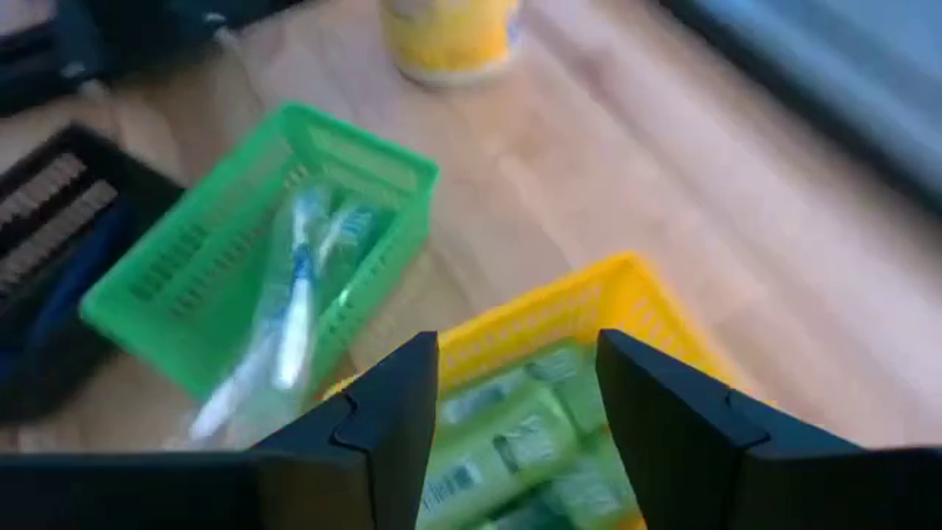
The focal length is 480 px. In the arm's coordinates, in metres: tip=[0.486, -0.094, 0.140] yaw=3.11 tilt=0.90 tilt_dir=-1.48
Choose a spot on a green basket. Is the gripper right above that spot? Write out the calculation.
Green basket: at (252, 280)
Spot straight below the gripper: (540, 427)
Error right in the picture ≈ -0.162 m
Error up in the picture ≈ 0.092 m
Picture right, in the arm's axes = (cos(yaw), sin(yaw)) = (cos(3.11), sin(3.11)) = (-1.000, 0.032)
Picture up, in the arm's axes = (-sin(yaw), cos(yaw)) = (-0.032, -1.000)
Move = error right × picture right + error up × picture up = -0.162 × (-1.000, 0.032) + 0.092 × (-0.032, -1.000) = (0.159, -0.097) m
Goal = tip + move = (0.486, -0.094) + (0.159, -0.097) = (0.645, -0.191) m
Distance to move = √(0.159² + (-0.097)²) = 0.186 m
Lined up (within 0.02 m)? 0.186 ≥ 0.02, so no
